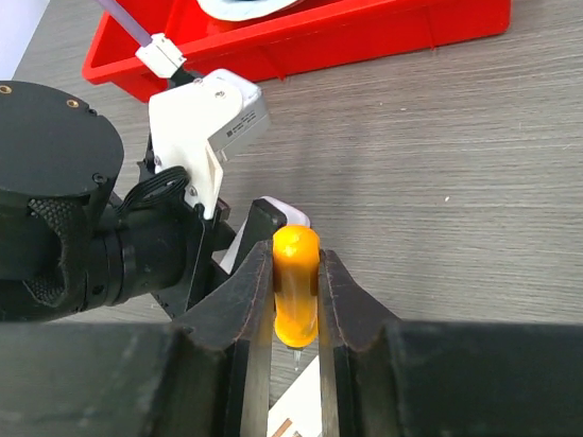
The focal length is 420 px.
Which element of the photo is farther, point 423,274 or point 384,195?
point 384,195

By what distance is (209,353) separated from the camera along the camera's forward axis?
1.75 inches

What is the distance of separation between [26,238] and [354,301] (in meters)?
0.134

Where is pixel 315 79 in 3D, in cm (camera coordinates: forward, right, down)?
(39.8, 2.4, -13.5)

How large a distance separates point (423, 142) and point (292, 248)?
0.774 feet

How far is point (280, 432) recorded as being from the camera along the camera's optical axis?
11.18 inches

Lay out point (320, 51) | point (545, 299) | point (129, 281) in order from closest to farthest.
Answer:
point (129, 281), point (545, 299), point (320, 51)

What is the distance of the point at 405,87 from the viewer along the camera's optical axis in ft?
1.149

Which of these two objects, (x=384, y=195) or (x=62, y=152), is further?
(x=384, y=195)

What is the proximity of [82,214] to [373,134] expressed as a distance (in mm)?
250

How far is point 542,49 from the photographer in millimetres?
307

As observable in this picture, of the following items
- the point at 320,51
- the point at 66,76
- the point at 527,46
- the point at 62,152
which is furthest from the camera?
the point at 66,76

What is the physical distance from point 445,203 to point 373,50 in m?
0.153

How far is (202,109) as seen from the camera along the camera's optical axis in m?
0.210

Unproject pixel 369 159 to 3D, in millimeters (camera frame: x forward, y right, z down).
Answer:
(343, 65, -49)

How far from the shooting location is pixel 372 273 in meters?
0.309

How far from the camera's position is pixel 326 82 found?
0.391 m

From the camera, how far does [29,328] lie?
35 mm

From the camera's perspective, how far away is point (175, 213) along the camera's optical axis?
0.242 m

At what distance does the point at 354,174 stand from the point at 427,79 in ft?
0.336

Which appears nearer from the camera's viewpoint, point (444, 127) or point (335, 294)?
point (335, 294)

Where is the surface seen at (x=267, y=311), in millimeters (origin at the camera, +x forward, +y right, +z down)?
(98, -6, 22)

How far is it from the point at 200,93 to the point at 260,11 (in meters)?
0.234
